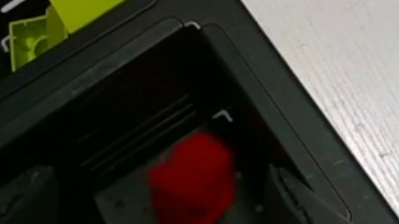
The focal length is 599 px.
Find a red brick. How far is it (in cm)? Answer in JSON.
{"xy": [192, 183], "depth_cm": 25.8}
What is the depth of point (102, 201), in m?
0.278
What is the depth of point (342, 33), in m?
0.304
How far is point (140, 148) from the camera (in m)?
0.258
